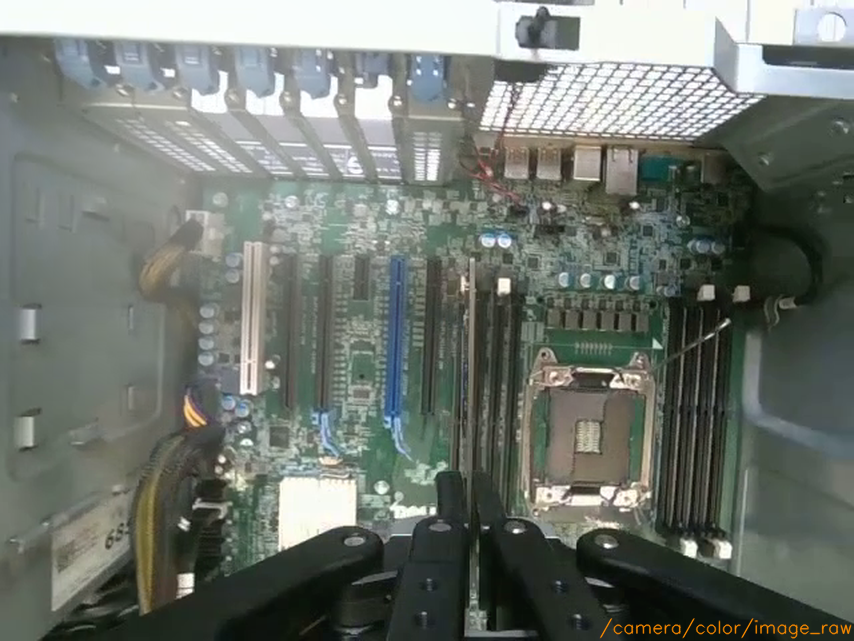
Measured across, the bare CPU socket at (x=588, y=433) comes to 78 mm.
